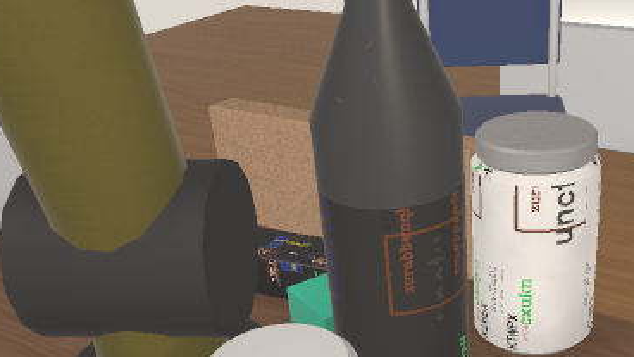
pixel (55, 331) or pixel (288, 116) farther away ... Pixel (288, 116)
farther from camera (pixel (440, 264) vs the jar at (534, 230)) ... The jar at (534, 230)
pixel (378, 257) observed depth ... 401 mm
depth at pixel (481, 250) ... 506 mm
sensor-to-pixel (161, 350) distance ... 451 mm
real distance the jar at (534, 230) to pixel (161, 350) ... 223 mm
